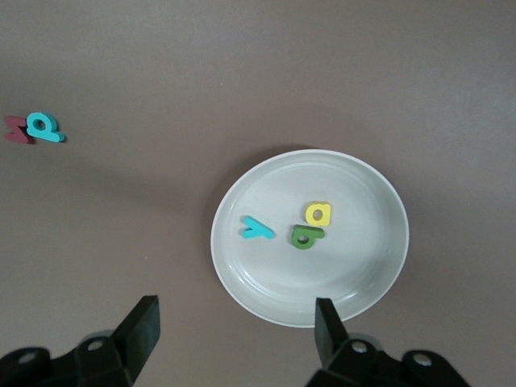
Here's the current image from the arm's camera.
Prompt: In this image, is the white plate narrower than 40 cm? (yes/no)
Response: yes

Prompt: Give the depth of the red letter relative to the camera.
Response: 30 cm

